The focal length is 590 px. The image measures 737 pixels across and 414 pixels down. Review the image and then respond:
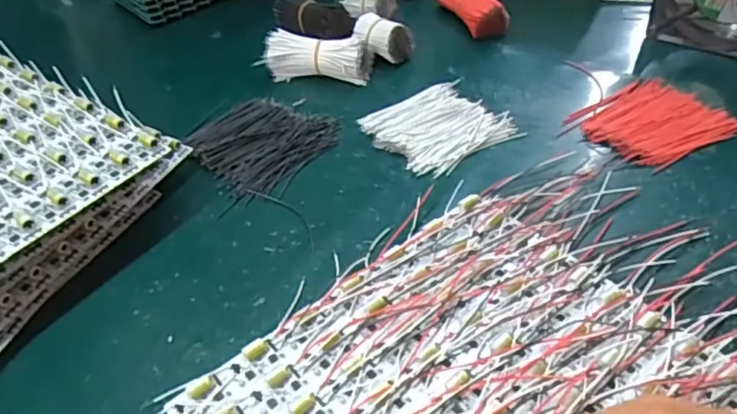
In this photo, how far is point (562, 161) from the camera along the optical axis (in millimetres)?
435

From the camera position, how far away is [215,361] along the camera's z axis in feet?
1.094

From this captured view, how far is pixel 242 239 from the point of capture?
40.1 cm

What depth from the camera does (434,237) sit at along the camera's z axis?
387 mm

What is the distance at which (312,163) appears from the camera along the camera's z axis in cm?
45.1

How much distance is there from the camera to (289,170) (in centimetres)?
44.6

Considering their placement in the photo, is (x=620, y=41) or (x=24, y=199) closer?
(x=24, y=199)

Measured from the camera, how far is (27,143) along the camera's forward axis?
38.5 centimetres

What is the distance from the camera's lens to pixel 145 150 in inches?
14.95

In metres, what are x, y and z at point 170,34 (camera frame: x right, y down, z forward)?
(-0.200, -0.173, 0.596)

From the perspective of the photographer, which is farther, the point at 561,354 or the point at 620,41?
the point at 620,41

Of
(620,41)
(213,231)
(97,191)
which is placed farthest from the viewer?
(620,41)

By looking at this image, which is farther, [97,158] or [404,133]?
[404,133]

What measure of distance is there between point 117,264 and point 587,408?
297mm

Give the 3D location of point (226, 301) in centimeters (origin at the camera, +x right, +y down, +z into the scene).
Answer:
(-8.7, 5.8, 36.5)

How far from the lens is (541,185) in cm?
41.6

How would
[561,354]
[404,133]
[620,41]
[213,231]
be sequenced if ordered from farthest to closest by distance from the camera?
[620,41] → [404,133] → [213,231] → [561,354]

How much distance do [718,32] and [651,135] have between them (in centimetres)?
15.6

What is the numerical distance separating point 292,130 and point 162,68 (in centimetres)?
16.9

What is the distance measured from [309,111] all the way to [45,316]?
0.248 m

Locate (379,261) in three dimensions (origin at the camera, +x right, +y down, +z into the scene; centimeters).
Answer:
(0.7, 3.5, 37.6)

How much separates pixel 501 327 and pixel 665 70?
34.6cm

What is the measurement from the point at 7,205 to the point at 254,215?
0.149 meters
